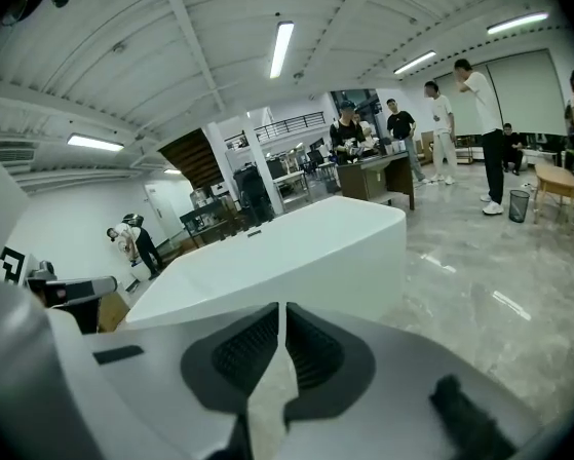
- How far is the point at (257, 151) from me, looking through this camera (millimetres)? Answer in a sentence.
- Measured from the camera, the point at (257, 151) is 3239 millimetres away.
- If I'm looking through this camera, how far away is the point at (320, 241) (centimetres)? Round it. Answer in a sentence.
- The distance from the camera to the point at (320, 241) is 64 centimetres.
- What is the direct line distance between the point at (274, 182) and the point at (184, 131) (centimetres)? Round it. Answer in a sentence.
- The direct distance between the point at (274, 182) and the point at (184, 131) works out to 243 centimetres.
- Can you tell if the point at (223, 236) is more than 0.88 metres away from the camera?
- Yes
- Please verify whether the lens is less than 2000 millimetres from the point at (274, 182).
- No
